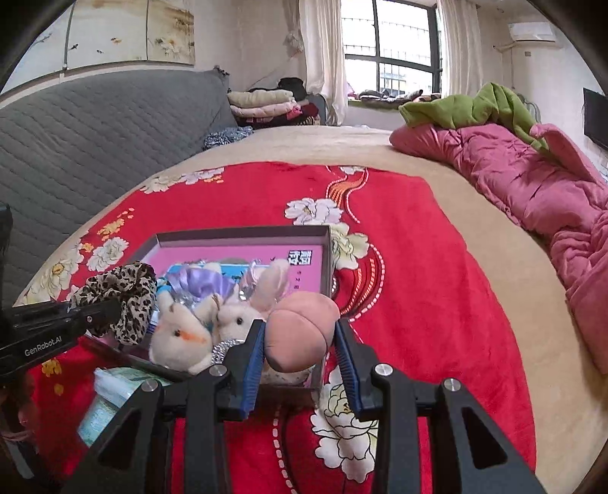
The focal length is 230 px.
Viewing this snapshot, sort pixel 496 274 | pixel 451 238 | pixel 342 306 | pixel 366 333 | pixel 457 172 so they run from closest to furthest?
1. pixel 366 333
2. pixel 342 306
3. pixel 496 274
4. pixel 451 238
5. pixel 457 172

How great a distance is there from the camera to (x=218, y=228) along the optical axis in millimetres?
338

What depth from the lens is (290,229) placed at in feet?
1.076

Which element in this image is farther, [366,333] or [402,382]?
[366,333]

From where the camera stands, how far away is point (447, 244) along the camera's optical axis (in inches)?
12.35

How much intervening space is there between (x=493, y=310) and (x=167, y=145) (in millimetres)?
1286

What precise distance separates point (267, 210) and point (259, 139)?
959mm

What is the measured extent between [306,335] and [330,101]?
2.677m

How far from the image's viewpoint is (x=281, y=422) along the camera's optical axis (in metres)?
0.149

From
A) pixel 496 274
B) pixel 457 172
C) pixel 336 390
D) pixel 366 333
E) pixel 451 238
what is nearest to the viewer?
pixel 336 390

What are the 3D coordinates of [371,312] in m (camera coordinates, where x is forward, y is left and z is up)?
(0.234, -0.073, -0.048)

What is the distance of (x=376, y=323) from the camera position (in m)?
0.223

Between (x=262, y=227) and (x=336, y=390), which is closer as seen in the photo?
(x=336, y=390)

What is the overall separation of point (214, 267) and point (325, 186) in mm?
351

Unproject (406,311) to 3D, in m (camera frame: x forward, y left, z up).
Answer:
(0.230, -0.112, -0.049)

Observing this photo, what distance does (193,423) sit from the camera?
0.158 feet

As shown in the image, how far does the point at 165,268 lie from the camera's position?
31.8 cm

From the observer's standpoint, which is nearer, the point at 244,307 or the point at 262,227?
the point at 244,307

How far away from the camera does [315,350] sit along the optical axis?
0.108m

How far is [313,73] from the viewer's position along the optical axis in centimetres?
187.2

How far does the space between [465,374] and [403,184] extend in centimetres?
43.4

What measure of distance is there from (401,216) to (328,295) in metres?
0.253

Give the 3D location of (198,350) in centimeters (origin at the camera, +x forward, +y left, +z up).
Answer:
(14.8, 7.5, -6.1)
